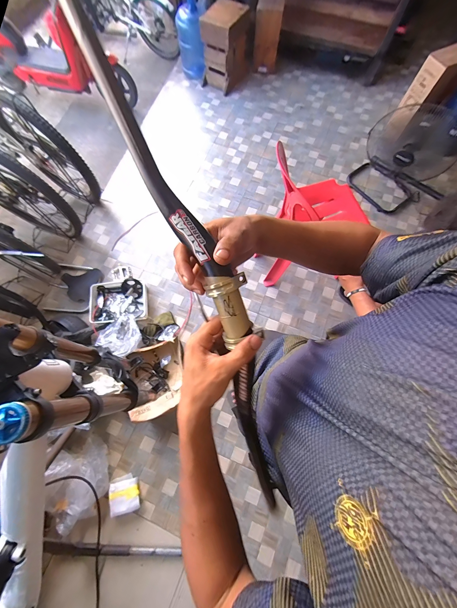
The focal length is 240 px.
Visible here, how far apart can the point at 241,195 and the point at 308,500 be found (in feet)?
6.184

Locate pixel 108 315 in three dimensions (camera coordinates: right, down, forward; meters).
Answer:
(-0.727, 0.075, 1.443)

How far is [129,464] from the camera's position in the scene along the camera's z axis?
1.243 metres

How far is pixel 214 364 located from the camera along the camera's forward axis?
0.958ft

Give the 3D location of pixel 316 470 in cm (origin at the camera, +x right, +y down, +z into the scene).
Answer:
(8.3, 15.8, 23.2)

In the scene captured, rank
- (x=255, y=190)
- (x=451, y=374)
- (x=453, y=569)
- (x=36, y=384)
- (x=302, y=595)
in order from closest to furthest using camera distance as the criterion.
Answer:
(x=453, y=569) < (x=451, y=374) < (x=302, y=595) < (x=36, y=384) < (x=255, y=190)

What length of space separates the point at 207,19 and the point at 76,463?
2.981 meters

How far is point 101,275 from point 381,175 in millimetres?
2091

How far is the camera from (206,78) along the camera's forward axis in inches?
84.22

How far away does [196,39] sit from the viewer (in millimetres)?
1930

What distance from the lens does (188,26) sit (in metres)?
1.898

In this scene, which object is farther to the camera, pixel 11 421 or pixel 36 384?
pixel 36 384

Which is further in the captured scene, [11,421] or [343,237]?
[343,237]

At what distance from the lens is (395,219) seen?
1764 millimetres

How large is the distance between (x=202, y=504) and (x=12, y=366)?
27.2 centimetres

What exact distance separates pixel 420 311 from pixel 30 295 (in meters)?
2.038

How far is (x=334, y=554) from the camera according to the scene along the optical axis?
0.619 feet

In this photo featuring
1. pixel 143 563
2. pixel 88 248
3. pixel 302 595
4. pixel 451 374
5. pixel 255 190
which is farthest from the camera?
pixel 255 190

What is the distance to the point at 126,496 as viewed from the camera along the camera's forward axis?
3.766 feet

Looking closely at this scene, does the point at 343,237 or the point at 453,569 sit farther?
the point at 343,237

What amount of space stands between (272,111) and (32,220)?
2.069 m

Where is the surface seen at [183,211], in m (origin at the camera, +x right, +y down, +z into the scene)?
(-0.051, -0.102, 0.274)

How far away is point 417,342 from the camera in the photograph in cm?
20.6
